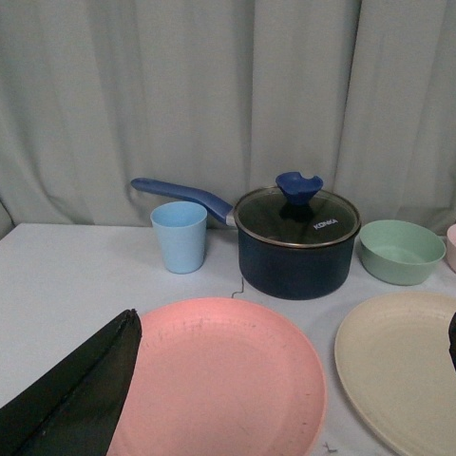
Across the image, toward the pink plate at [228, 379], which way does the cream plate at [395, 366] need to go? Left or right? left
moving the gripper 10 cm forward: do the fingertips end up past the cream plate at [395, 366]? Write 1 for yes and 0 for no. 0
